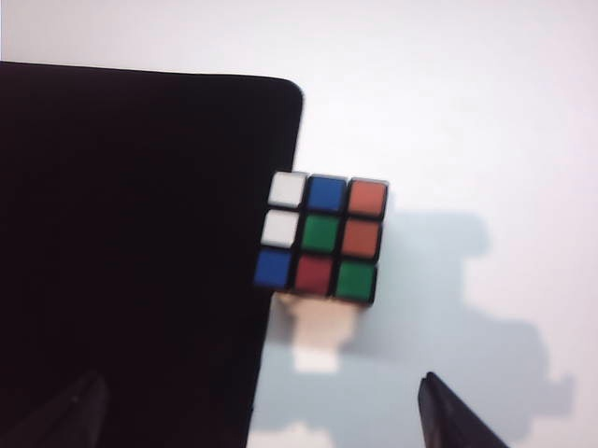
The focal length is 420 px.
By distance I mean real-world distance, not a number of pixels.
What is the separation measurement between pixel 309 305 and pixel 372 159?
3.82 inches

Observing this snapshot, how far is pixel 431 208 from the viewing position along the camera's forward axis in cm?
25.0

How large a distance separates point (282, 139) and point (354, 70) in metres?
0.07

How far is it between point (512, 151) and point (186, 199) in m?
0.20

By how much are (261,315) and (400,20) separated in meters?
0.21

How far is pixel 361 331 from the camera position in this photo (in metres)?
0.24

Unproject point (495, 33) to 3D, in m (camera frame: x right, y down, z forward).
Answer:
(0.121, -0.120, 0.269)

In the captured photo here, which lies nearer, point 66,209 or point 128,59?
point 66,209

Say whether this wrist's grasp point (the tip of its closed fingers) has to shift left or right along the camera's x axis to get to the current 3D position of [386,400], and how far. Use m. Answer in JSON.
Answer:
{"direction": "right", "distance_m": 0.053}

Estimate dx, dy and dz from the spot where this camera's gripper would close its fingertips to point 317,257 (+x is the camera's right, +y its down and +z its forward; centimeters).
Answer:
(1.5, -2.1, 9.8)

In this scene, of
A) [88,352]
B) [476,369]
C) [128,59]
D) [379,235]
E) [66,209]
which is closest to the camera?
[379,235]

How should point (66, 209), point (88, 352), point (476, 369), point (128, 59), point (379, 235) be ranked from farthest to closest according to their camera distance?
point (128, 59) > point (66, 209) > point (88, 352) > point (476, 369) > point (379, 235)

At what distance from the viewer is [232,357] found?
244 millimetres

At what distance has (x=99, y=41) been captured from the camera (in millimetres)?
308

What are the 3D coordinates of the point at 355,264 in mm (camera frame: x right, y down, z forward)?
(23, 19, 191)

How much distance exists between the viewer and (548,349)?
22.7 cm

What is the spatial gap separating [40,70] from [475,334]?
0.34 meters

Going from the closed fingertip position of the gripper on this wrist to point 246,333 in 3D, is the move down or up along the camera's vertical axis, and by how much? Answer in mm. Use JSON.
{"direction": "down", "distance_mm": 27}

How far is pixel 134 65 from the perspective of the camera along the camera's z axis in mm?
300

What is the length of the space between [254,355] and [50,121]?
8.39 inches

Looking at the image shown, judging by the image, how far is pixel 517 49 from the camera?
265 mm

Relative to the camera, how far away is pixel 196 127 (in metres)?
0.28

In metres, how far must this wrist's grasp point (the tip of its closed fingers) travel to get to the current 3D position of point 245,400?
0.16

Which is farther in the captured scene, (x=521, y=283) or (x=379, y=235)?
(x=521, y=283)

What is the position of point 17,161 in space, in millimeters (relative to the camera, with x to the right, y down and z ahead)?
(-196, -42, 292)

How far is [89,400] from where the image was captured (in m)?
0.09

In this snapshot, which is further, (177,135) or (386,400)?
(177,135)
